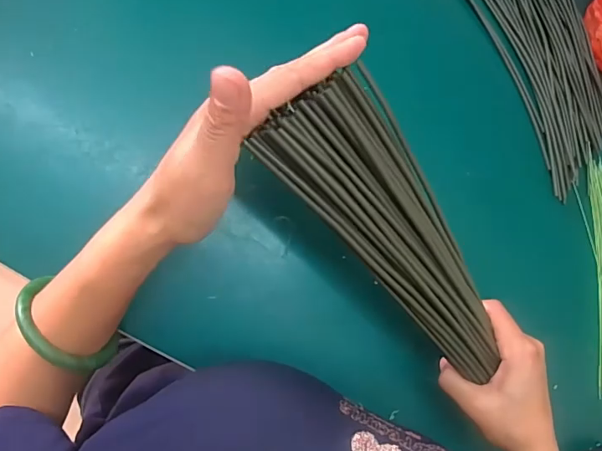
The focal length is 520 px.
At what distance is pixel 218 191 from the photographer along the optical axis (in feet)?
0.858

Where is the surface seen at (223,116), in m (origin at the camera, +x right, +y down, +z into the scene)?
(-0.034, -0.050, 0.228)

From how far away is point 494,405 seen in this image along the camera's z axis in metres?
0.350

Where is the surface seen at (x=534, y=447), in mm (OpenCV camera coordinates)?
(185, 162, 341)

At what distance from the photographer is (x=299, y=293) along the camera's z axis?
0.413 m

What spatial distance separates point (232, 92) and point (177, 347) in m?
0.243

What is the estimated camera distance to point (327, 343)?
0.418 meters

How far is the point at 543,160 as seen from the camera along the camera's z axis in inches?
18.66

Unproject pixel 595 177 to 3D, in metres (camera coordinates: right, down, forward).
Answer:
(0.319, -0.063, 0.493)

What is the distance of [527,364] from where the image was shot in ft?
1.143

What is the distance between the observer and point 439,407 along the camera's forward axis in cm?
45.0

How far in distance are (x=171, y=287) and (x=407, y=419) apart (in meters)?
0.238

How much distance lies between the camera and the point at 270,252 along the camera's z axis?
407 millimetres

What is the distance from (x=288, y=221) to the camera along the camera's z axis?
1.363ft
